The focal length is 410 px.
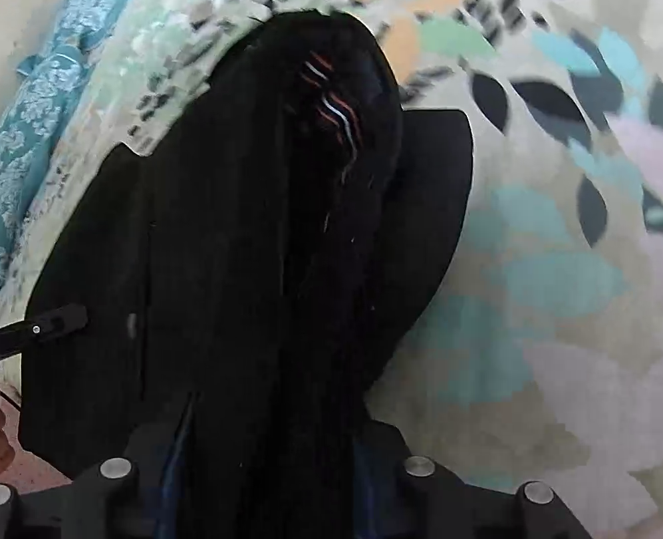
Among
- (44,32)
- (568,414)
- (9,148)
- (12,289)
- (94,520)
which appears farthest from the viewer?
(44,32)

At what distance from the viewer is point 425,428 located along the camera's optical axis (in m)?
0.129

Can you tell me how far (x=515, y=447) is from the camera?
11.0cm

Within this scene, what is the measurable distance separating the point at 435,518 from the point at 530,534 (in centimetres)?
2.0

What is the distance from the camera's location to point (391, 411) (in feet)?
0.453

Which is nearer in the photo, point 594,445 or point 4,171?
point 594,445

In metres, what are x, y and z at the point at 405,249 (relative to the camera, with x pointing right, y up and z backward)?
(0.025, 0.007, -0.138)

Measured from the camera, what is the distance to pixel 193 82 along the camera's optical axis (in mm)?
360

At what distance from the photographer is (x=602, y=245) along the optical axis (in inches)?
4.50

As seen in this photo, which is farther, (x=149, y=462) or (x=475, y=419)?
(x=475, y=419)

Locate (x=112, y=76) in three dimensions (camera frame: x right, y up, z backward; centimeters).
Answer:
(-35.8, 33.7, -56.8)

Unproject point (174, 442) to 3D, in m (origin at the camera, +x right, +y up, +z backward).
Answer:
(-0.036, -0.041, -0.086)

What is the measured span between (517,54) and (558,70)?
2.2 centimetres

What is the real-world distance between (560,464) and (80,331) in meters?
0.286

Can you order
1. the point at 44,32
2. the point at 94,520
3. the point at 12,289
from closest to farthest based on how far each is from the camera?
the point at 94,520 < the point at 12,289 < the point at 44,32

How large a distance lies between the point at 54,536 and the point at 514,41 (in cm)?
23.6

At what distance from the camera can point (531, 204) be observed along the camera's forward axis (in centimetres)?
13.5

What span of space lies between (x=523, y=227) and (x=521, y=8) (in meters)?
0.119

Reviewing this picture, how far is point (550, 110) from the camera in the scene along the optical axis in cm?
13.9

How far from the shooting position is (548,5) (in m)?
0.148

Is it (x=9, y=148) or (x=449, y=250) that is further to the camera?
(x=9, y=148)

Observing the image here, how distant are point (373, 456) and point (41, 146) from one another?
86.5 cm

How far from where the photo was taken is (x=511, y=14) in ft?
0.528
